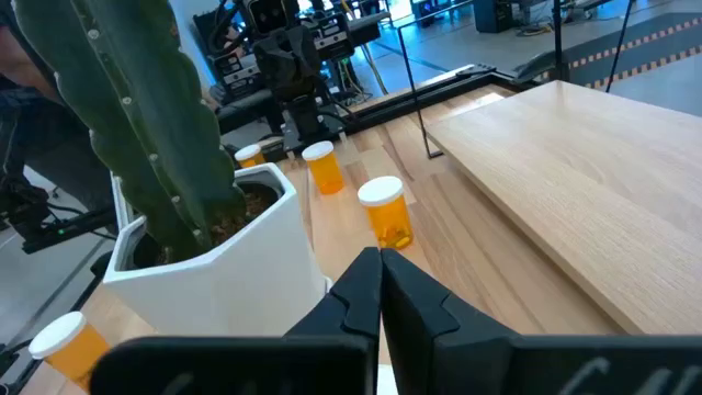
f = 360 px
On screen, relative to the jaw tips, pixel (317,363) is lower.
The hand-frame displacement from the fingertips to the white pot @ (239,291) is 7.6 centimetres left, 7.2 centimetres down and 8.7 centimetres forward.
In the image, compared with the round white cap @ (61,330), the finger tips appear higher.
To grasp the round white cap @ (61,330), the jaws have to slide left.
